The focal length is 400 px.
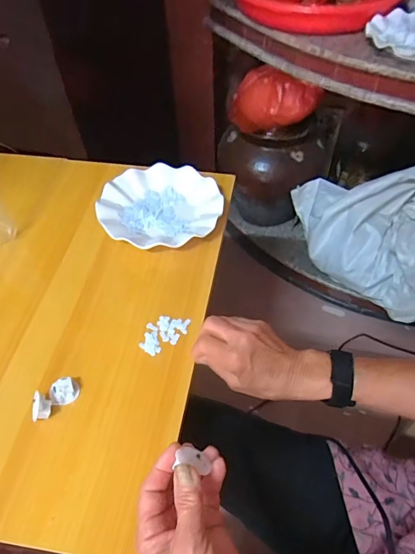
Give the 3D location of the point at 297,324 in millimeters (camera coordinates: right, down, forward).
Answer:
(254, 144, 1108)

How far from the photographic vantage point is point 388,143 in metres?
1.413

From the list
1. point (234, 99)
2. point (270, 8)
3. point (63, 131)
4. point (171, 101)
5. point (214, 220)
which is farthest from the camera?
point (171, 101)

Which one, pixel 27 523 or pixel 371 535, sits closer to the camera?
pixel 27 523

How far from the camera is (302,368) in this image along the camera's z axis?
1.339 ft

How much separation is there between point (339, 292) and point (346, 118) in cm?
58.8

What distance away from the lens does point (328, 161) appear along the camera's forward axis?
119.6 centimetres

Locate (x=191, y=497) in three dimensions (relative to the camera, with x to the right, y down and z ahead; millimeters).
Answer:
(-12, 171, 280)

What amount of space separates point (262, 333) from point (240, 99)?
860mm

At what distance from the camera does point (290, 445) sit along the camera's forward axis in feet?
1.690

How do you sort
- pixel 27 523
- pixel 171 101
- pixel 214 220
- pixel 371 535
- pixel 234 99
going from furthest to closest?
pixel 171 101
pixel 234 99
pixel 214 220
pixel 371 535
pixel 27 523

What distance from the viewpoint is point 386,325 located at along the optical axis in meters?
1.106

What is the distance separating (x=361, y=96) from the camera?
841 mm

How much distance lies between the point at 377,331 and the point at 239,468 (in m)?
0.750

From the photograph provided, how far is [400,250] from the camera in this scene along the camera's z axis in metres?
0.964

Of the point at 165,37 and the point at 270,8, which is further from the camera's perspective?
the point at 165,37

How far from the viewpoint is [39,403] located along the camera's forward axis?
1.361ft

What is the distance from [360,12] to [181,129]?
1.950ft

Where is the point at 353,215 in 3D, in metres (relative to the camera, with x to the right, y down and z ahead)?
(0.363, -0.136, 1.037)

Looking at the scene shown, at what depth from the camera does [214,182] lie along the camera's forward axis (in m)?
0.681

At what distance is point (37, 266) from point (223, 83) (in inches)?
32.72

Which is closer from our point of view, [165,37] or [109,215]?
[109,215]

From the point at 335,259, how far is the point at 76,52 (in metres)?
0.845
